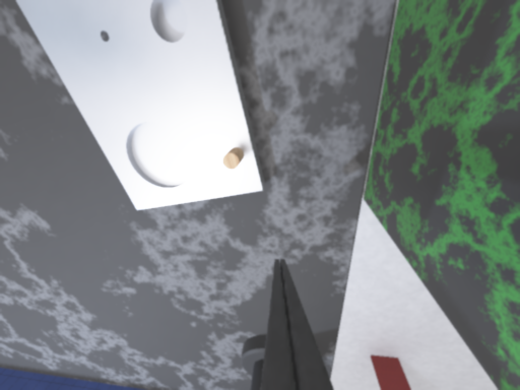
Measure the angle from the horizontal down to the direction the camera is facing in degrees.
Approximately 62 deg
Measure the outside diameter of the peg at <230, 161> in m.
Approximately 0.01m
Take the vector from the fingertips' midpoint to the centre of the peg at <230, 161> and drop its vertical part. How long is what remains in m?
Approximately 0.07m
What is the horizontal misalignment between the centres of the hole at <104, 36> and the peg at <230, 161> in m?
Approximately 0.11m
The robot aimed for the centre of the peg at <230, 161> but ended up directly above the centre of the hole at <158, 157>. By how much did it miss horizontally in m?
Approximately 0.06m
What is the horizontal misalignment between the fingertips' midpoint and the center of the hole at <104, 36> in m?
Approximately 0.17m
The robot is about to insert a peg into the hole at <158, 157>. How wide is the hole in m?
Approximately 0.05m
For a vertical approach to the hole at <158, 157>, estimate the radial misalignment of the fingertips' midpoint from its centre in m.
Approximately 0.11m
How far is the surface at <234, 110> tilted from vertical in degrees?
Approximately 90 deg
